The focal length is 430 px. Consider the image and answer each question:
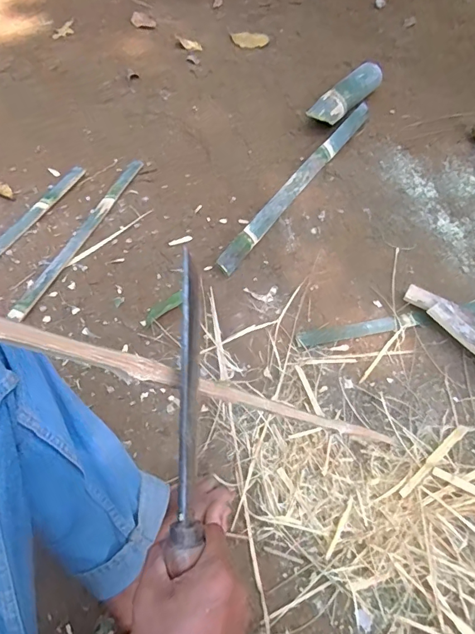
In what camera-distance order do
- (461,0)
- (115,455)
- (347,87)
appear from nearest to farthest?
(115,455) < (347,87) < (461,0)

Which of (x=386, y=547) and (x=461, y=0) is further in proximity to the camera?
(x=461, y=0)

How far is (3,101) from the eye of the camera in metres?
1.29

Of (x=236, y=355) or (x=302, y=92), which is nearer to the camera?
(x=236, y=355)

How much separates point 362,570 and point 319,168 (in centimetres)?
85.8

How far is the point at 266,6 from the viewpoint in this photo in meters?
1.55

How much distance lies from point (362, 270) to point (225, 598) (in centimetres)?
72.4

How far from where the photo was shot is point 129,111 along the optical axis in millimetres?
1262

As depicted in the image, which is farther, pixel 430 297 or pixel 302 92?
pixel 302 92

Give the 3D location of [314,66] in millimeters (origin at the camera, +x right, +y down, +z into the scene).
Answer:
(234, -758, 1303)

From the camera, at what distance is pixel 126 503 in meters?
0.51

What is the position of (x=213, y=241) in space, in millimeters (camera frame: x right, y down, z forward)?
(-53, -167, 960)

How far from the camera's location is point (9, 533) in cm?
37.6

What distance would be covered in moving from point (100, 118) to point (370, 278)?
0.90 meters

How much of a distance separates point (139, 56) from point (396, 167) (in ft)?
2.99

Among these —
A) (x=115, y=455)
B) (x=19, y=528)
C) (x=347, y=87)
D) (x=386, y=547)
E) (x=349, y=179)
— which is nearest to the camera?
(x=19, y=528)

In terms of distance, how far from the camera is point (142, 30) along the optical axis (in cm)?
151.2

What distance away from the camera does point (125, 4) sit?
1.63 metres

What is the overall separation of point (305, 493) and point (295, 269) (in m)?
0.45

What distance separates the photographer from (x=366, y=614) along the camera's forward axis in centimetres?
57.8

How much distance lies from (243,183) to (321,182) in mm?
189

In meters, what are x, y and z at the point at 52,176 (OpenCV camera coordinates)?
(-0.491, -0.373, 1.142)

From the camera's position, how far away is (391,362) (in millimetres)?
783
